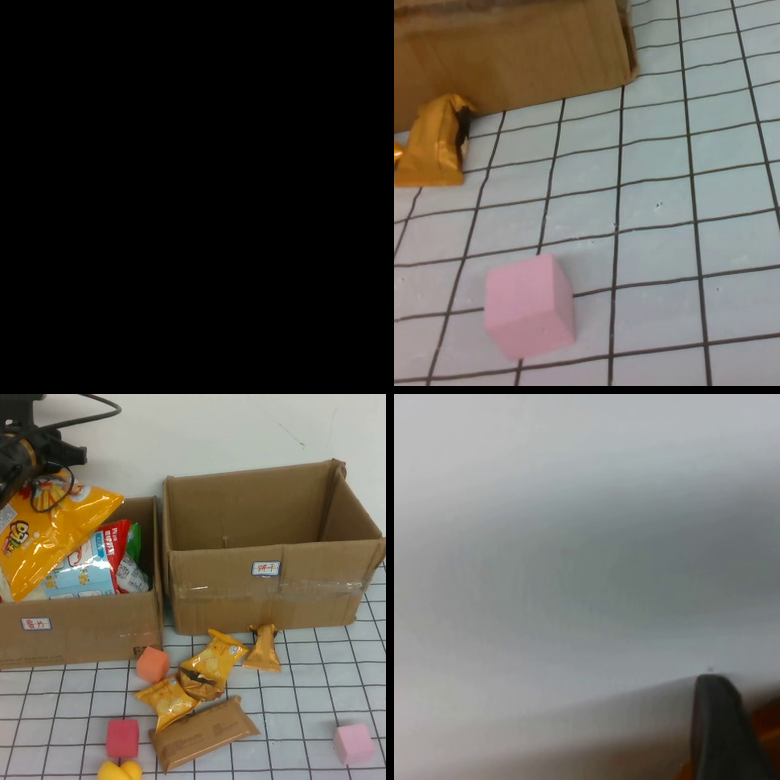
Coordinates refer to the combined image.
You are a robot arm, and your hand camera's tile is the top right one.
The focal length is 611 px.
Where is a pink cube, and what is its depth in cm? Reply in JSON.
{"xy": [529, 305], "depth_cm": 32.1}
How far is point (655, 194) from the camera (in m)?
0.417
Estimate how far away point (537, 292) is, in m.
0.326
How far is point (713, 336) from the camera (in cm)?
33.4
